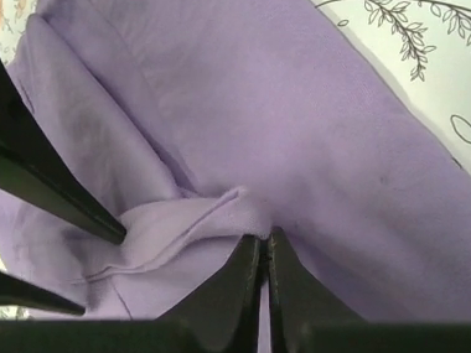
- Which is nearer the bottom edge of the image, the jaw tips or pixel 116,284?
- Pixel 116,284 is nearer the bottom of the image than the jaw tips.
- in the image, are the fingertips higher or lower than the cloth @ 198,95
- In the image, the fingertips appear lower than the cloth @ 198,95.
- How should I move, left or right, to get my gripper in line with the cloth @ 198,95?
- From what I can see, left.
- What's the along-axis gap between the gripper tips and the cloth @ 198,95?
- Estimated 2.7 in.
